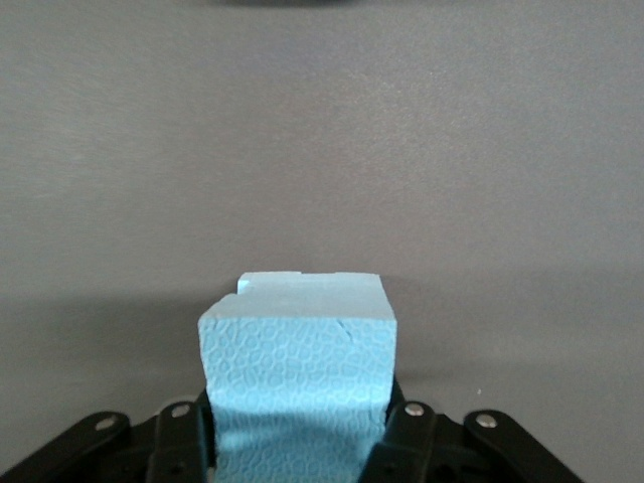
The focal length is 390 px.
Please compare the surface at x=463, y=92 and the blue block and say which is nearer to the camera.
blue block
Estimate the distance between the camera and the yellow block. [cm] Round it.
Not in view.
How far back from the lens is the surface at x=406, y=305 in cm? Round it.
19
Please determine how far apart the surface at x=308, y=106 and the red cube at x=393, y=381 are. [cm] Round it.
Not found.
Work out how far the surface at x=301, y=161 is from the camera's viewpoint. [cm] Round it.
18
